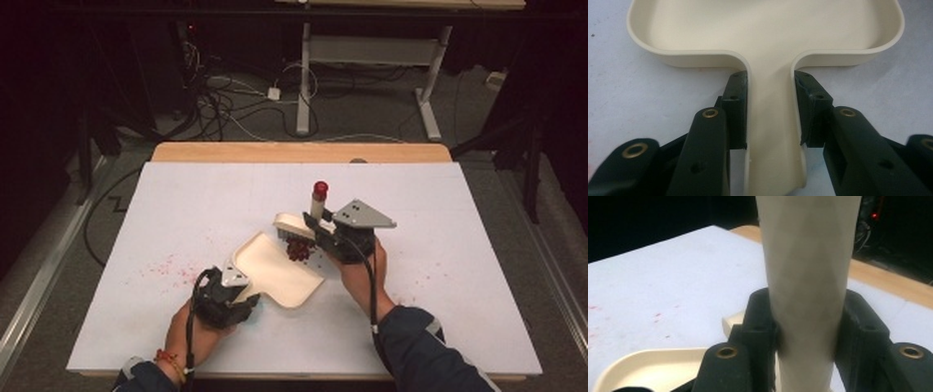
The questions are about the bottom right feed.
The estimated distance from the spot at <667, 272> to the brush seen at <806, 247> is 36.9 cm.
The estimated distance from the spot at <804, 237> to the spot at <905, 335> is 26.7 cm.
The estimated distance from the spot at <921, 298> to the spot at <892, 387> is 36.2 cm.
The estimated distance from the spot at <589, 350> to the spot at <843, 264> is 28.1 cm.
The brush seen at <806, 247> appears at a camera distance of 6.5 cm.
